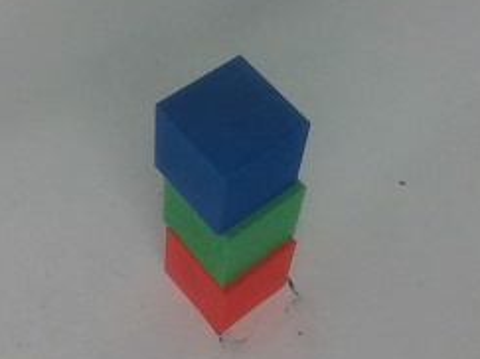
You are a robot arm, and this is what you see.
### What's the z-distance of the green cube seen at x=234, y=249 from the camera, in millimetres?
426 mm

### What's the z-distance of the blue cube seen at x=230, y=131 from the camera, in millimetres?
390 mm

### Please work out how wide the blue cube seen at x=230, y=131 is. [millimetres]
65 mm

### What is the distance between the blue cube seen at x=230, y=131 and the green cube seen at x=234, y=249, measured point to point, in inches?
2.7 in

